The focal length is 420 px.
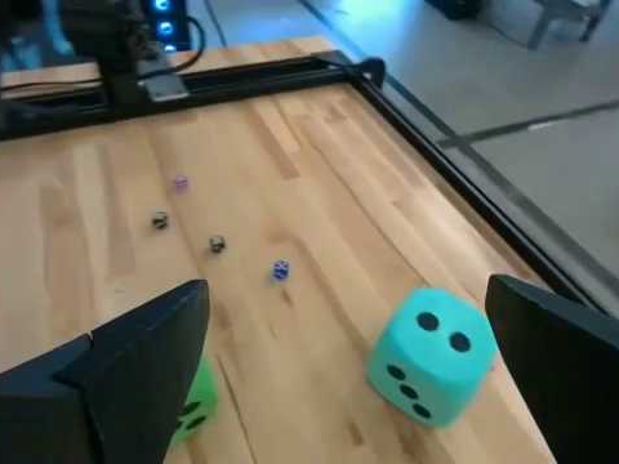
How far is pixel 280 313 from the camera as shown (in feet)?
1.37

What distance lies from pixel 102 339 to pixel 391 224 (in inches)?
18.20

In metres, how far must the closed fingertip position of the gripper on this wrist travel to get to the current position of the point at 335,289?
0.34

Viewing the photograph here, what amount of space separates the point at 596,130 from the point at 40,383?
9.854 ft

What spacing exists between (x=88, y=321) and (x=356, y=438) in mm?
265

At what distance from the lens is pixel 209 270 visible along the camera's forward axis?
1.463 feet

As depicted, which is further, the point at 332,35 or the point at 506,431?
the point at 332,35

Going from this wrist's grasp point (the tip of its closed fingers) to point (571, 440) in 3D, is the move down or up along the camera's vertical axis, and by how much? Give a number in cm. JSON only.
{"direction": "down", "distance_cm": 2.1}

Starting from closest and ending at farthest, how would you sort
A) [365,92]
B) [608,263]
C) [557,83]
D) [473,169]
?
[365,92] < [608,263] < [473,169] < [557,83]

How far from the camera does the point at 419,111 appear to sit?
2.40 meters

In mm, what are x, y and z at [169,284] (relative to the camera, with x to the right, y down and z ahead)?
(-142, 53, 431)

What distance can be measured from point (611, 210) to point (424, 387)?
2.15 meters

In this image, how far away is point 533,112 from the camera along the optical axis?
249.3cm

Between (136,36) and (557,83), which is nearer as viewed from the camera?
(136,36)

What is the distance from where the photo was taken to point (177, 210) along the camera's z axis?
500 millimetres

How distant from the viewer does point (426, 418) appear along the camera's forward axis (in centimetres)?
33.9

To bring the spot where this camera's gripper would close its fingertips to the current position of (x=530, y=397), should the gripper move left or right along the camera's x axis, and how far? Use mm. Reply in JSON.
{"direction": "right", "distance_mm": 35}

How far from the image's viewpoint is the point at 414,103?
2.45 m

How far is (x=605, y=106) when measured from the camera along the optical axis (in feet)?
8.65

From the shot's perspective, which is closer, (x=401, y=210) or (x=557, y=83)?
(x=401, y=210)

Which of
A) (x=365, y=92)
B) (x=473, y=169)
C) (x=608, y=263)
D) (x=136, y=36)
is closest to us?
(x=136, y=36)

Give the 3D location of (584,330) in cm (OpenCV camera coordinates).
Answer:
(4.9, 1.8, 7.3)

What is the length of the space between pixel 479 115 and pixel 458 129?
8.92 inches

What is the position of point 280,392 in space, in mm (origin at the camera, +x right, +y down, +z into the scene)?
(-25, 139, 365)

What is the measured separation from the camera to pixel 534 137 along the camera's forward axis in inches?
91.64

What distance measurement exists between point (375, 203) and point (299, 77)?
295 mm

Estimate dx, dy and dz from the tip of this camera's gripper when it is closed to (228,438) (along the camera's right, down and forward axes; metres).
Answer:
(-0.077, 0.148, 0.229)
